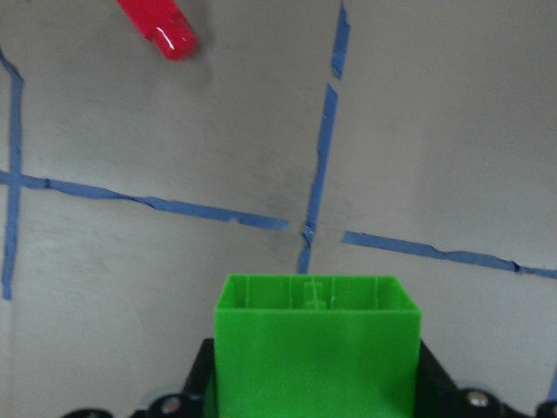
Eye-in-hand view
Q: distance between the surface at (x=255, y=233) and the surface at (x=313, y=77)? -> 13.1 cm.
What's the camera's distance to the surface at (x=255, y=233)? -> 33.0 cm.
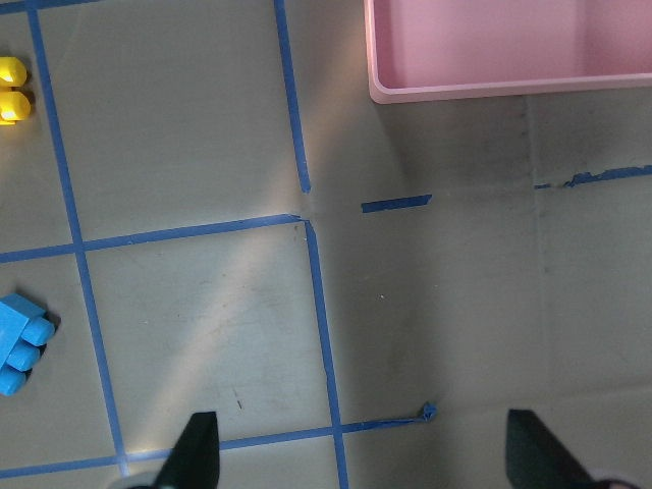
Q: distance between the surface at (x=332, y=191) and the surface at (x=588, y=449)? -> 41.6 cm.
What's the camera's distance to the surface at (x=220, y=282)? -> 50.1 cm.
